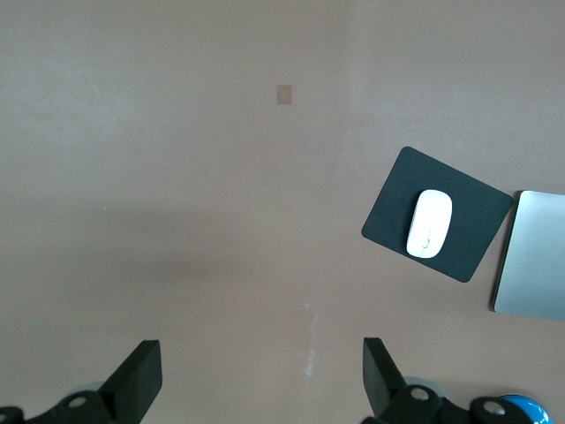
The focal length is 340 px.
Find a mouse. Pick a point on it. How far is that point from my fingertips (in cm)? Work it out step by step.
Where the fingertips would meet: pixel (263, 345), depth ≈ 16.4 cm
Mouse: pixel (434, 207), depth ≈ 53.5 cm
Ahead = object depth - fingertip depth = 53.5 - 16.4 = 37.1 cm
Right of the fingertips ≈ 24.5 cm
Down from the fingertips ≈ -7.6 cm
Straight-line distance = sqrt(ahead^2 + right^2 + down^2) = sqrt(37.1^2 + 24.5^2 + (-7.6)^2) = 45.1 cm
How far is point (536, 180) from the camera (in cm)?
55.3
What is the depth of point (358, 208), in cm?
56.0
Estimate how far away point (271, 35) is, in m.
0.519
